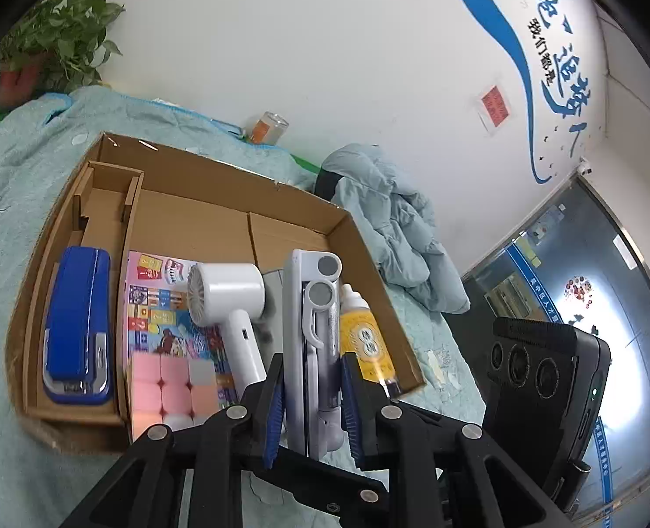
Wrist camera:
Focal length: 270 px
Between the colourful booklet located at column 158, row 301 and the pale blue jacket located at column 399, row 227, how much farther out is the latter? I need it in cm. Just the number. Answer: 38.9
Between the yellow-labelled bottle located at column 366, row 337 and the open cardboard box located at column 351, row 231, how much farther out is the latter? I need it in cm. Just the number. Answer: 21.0
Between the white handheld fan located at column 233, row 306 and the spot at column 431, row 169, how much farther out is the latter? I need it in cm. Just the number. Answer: 98.3
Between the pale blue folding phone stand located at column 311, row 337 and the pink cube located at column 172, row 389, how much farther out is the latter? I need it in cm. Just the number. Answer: 2.4
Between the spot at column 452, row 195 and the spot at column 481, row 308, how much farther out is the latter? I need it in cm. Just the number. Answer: 88.4
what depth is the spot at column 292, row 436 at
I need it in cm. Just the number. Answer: 10.1
